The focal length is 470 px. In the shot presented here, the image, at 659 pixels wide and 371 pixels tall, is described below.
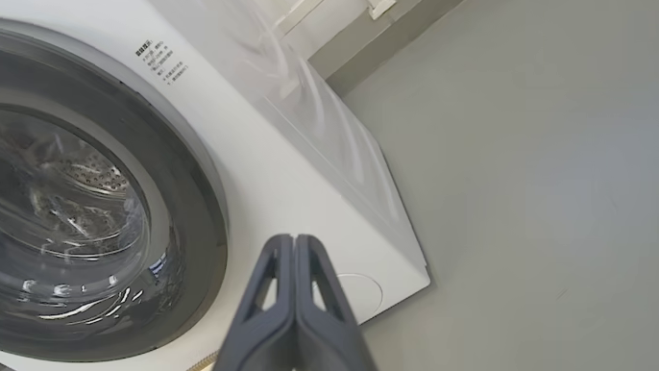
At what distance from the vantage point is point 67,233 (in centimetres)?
57.0

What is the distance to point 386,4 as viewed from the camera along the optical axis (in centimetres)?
106.3

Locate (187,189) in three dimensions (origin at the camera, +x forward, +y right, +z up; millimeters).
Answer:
(444, -137, -4)

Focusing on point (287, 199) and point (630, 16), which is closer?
point (287, 199)

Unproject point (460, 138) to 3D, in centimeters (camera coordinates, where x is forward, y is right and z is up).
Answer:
(79.1, 21.1, 7.6)

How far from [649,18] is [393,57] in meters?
0.570

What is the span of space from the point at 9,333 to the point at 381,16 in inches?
36.85

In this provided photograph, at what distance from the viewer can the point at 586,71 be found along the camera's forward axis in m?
0.701

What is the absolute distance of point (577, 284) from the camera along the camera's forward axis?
1.677 feet

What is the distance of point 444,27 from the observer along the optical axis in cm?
108.7

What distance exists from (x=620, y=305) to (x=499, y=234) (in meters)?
0.167

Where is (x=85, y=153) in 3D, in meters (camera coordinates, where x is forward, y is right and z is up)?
(0.491, -0.267, 0.035)

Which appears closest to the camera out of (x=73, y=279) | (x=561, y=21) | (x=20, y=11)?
(x=20, y=11)

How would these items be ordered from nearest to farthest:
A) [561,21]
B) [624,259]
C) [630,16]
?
[624,259] → [630,16] → [561,21]

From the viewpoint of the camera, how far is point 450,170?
75.9 cm

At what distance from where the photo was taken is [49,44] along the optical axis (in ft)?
1.199

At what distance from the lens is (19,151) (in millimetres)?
486

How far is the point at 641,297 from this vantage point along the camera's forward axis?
462 mm

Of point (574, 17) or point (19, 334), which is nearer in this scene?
point (19, 334)

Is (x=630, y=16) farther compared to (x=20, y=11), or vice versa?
(x=630, y=16)

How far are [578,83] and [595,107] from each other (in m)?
0.066

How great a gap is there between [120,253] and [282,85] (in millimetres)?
290

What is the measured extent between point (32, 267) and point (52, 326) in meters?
0.080
